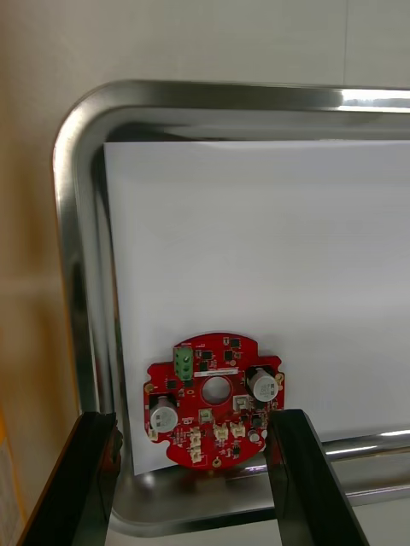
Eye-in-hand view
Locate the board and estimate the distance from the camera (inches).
<213, 401>, 8 inches
